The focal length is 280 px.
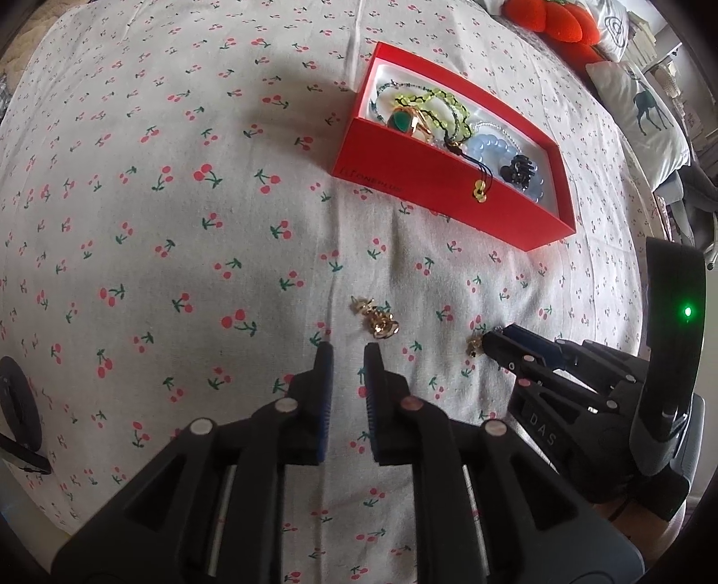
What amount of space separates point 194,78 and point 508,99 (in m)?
0.348

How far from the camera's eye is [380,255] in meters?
0.168

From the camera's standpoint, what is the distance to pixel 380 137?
129 millimetres

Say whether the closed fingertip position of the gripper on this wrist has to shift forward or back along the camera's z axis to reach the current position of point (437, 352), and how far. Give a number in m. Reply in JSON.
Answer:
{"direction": "forward", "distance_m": 0.035}

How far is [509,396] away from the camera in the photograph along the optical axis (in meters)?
0.168

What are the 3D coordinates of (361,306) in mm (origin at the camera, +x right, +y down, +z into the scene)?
(8, 13, 157)

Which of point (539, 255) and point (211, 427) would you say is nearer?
point (211, 427)

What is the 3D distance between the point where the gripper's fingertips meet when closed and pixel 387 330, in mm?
38

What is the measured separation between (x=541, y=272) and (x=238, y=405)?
0.250 meters

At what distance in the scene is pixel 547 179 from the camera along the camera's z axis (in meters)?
0.178

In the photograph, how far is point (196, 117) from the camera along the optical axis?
0.144 metres

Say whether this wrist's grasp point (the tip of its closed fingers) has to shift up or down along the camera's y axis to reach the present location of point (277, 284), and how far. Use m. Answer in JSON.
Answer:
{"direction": "up", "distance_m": 0.034}

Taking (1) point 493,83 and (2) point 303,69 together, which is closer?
(2) point 303,69

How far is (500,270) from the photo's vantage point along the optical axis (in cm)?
19.0

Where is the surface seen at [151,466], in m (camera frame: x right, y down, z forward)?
(-0.051, 0.047, 0.046)

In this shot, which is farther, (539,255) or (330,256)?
(539,255)

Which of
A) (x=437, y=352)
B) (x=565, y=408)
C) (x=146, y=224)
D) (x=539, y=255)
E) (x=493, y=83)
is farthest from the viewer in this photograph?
(x=493, y=83)

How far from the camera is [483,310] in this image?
0.178 metres

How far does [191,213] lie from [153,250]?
3.1 centimetres

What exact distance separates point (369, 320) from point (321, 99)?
16.3 cm

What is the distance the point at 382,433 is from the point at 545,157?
10.04 inches

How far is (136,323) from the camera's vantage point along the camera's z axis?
0.119 m

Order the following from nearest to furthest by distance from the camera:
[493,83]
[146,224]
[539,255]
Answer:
1. [146,224]
2. [539,255]
3. [493,83]

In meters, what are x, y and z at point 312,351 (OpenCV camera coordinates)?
(-0.018, 0.037, 0.143)

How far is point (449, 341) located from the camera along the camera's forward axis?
0.169 metres

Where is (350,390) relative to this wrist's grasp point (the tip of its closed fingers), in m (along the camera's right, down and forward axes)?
(0.002, 0.024, 0.014)

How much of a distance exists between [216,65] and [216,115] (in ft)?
0.227
